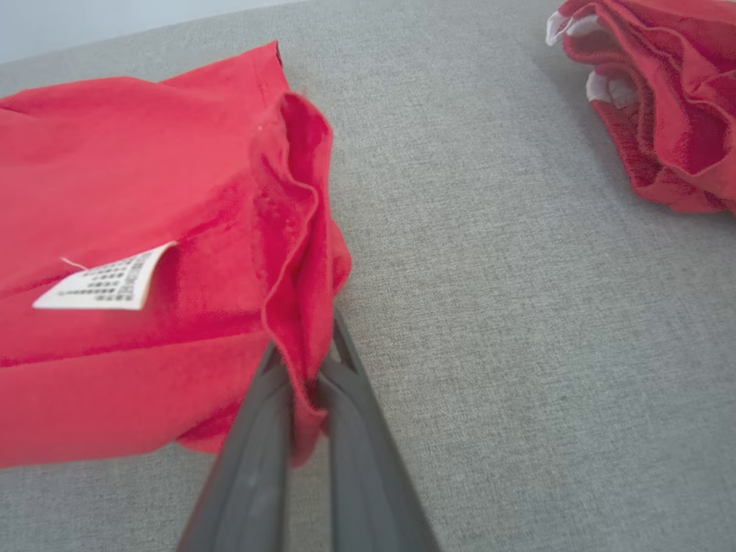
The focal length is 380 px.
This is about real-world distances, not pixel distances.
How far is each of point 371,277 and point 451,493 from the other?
90mm

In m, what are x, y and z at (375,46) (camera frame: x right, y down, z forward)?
(0.004, -0.155, 0.267)

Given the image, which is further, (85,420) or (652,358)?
(652,358)

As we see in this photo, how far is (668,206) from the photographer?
0.653 ft

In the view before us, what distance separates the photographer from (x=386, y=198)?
0.625 ft

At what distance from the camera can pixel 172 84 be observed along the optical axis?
0.773ft

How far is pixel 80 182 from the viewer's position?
19.2cm

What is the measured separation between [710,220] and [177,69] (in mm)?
321

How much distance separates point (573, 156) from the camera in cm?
21.2

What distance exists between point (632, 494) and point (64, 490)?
0.689 feet

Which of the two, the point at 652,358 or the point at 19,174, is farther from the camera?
the point at 19,174

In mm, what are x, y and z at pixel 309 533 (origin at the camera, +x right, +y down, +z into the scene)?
(-20, 89, 121)

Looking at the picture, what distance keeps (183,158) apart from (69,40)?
39.1cm

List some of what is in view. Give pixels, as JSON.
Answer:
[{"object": "white care label", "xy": [107, 285]}]

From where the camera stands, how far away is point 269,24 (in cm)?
29.0

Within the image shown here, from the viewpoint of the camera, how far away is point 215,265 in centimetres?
16.6

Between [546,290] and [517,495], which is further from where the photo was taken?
[546,290]

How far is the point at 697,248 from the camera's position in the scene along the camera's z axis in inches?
7.41
